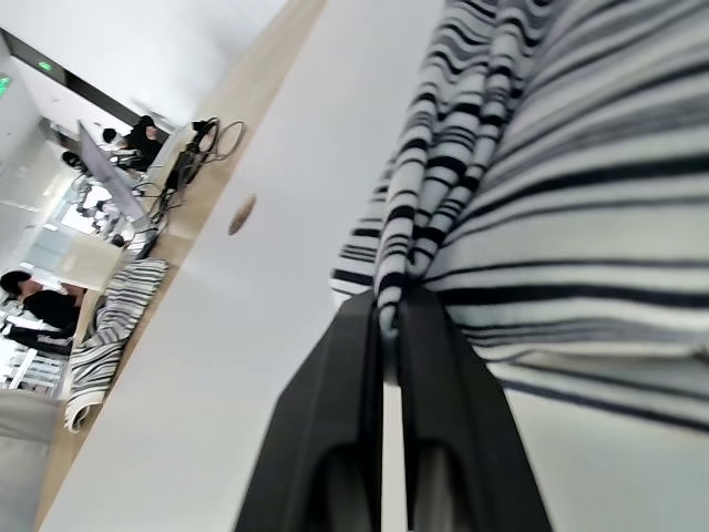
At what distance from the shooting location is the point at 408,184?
4.06 inches

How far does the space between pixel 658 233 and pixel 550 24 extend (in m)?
0.12

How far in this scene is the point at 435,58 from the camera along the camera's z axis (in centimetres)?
14.7

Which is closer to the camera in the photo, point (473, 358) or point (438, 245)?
point (473, 358)

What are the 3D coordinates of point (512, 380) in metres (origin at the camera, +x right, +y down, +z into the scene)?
(0.042, 0.028, 0.097)

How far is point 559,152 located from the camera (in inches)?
4.07

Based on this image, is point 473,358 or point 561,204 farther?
point 561,204

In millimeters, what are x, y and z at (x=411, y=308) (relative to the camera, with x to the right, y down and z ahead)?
(10, 6, 76)

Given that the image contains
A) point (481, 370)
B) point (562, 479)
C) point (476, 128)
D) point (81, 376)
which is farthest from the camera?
point (81, 376)

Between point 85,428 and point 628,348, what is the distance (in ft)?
1.93

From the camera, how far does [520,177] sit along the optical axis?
0.11 meters

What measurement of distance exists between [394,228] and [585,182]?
0.06 meters

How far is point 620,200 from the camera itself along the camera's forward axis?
0.09 m

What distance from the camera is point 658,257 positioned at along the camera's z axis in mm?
80

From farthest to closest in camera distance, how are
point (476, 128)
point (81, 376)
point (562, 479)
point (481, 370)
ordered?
1. point (81, 376)
2. point (476, 128)
3. point (562, 479)
4. point (481, 370)

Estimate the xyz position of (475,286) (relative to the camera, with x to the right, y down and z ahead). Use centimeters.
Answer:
(3.0, 0.1, 9.5)

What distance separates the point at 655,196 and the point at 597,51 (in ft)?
0.21

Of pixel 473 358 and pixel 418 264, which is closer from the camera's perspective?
pixel 473 358

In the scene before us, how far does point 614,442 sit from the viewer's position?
8.4 cm

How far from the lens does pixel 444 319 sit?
74 mm

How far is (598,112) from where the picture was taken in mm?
102

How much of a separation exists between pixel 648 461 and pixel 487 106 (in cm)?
12.3

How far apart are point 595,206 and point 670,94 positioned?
1.47 inches
